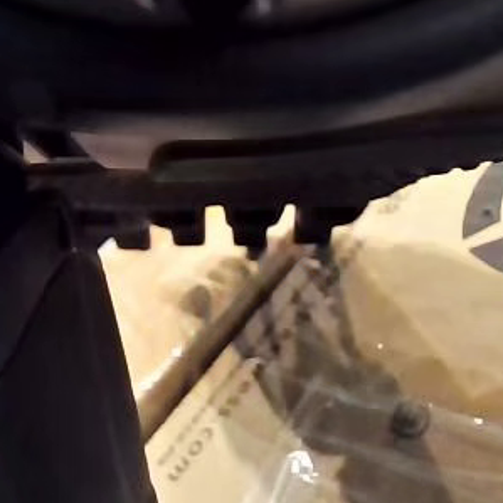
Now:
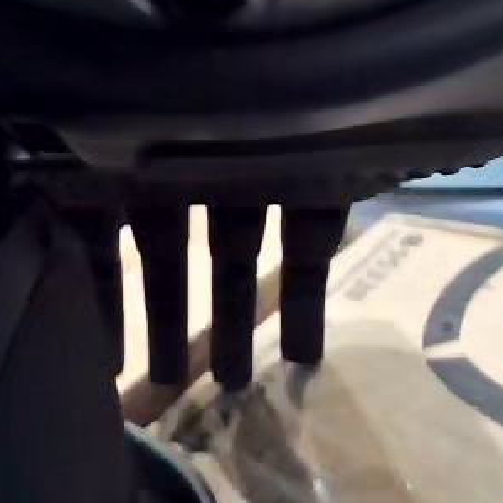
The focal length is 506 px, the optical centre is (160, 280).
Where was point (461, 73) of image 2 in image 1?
on the gripper
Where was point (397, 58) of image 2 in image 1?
on the gripper
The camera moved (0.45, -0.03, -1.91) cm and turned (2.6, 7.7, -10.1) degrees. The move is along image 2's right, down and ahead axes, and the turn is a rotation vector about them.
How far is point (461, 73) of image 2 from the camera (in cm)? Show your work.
In image 1: it moves with the camera, so can't triangulate
Depth ≈ 5.0 cm
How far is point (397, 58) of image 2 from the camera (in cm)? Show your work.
In image 1: it moves with the camera, so can't triangulate
Depth ≈ 5.1 cm
